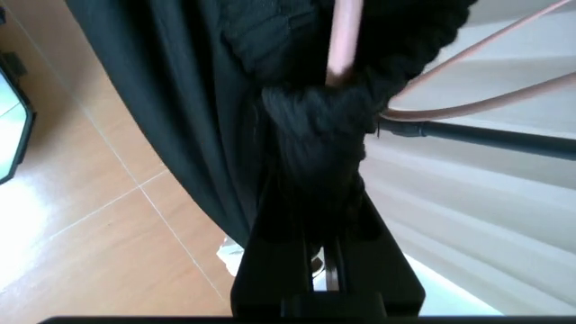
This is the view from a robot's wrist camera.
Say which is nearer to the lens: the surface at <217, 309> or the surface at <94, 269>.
The surface at <94, 269>
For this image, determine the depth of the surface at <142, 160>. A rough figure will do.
105 cm
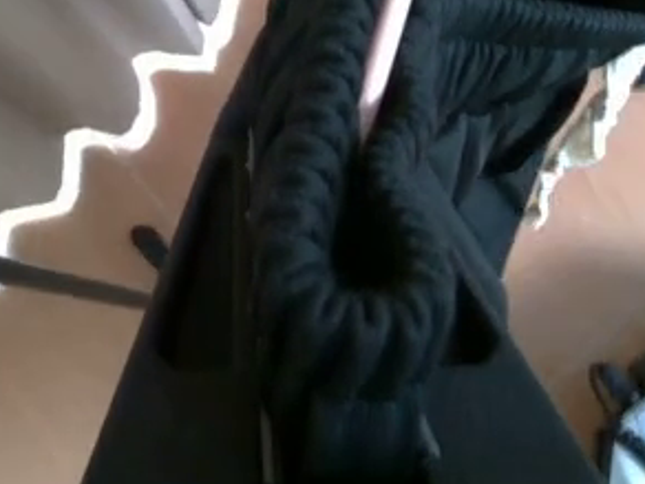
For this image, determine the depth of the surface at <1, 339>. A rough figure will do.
121 cm
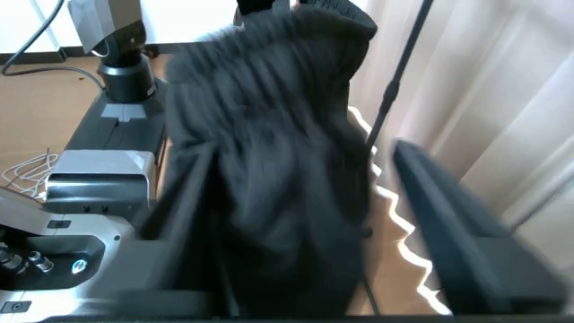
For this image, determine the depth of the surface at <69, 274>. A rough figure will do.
36 cm
